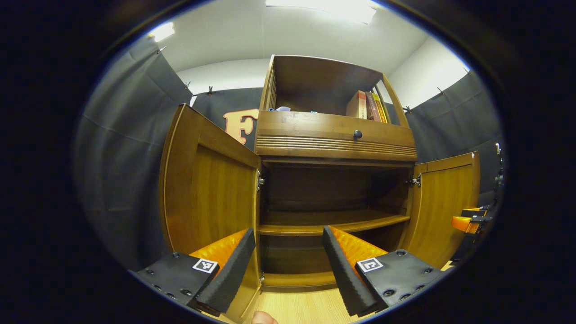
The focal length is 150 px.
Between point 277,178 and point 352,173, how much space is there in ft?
1.25

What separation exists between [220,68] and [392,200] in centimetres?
216.5

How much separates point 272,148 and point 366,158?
255mm

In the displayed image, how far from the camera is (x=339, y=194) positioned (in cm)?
67.5

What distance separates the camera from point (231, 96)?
3.254ft

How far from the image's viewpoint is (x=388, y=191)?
0.51m

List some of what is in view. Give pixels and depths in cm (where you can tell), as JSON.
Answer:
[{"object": "dark knob", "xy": [357, 134], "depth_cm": 35.3}, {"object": "bare shelf", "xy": [333, 222], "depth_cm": 44.4}, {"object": "wooden shoe cabinet", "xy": [335, 144], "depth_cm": 35.9}, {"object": "light wood floor", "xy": [301, 306]}]

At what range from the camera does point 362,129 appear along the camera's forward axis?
1.224 feet

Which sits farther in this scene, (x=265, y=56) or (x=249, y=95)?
(x=265, y=56)

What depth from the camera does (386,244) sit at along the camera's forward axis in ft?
1.42

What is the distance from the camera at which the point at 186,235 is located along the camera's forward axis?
0.324 ft

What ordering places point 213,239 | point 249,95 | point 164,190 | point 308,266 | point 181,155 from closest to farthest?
point 164,190 → point 181,155 → point 213,239 → point 308,266 → point 249,95

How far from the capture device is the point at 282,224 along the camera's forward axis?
0.43 meters

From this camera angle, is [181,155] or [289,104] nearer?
[181,155]

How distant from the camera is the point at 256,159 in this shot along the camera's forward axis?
0.33 m

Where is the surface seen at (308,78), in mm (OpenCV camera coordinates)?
(121, -541, 660)

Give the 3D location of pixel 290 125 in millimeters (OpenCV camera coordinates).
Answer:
(10, -117, 371)

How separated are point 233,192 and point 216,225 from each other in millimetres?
80
